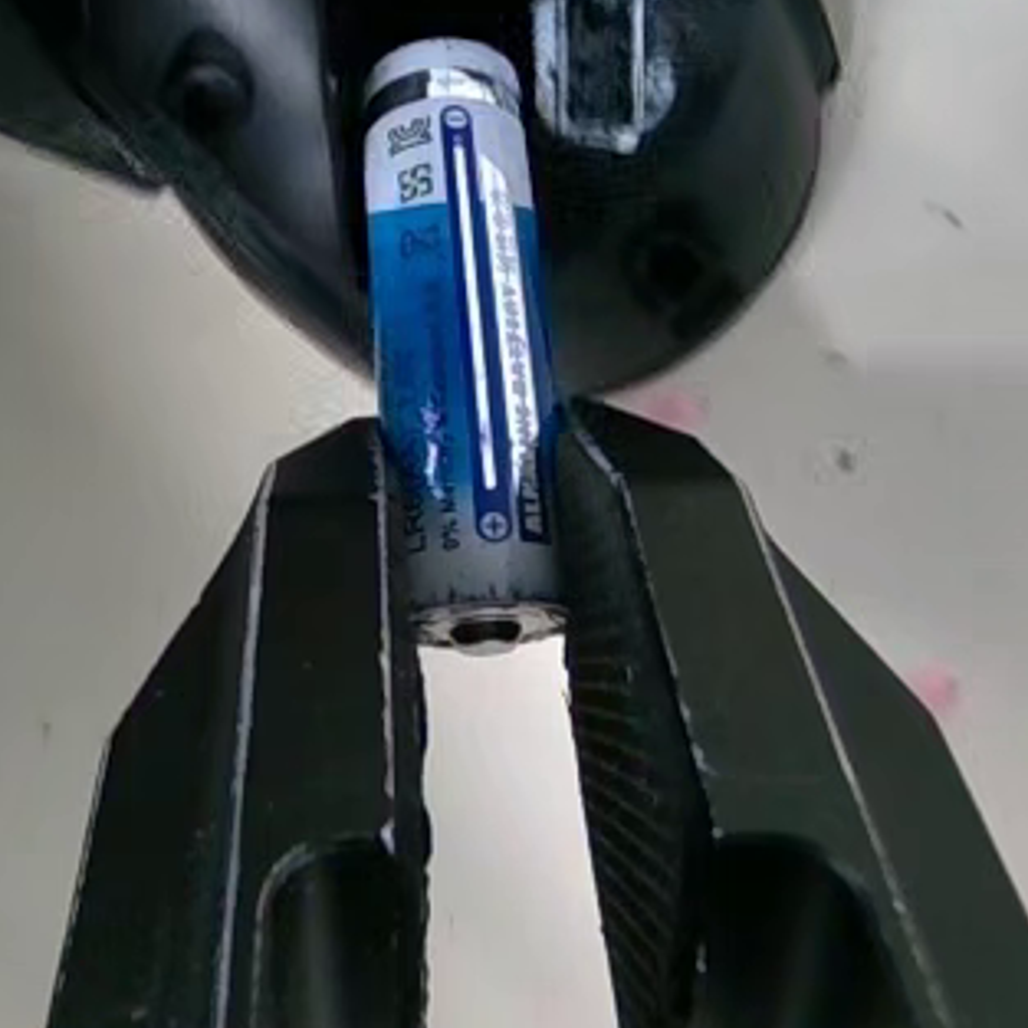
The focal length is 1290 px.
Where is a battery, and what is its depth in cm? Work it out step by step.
Position in the image: (468, 412)
Opposite edges: (432, 40), (492, 648)
Apparent span = √((492 - 432)² + (648 - 40)²) = 611 px
True span ≈ 4.9 cm
Depth = focal length · true span / apparent span = 1290 · 4.9 / 611 = 10.3 cm
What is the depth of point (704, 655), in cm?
6.6
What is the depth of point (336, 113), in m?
0.107
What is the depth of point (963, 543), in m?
0.117
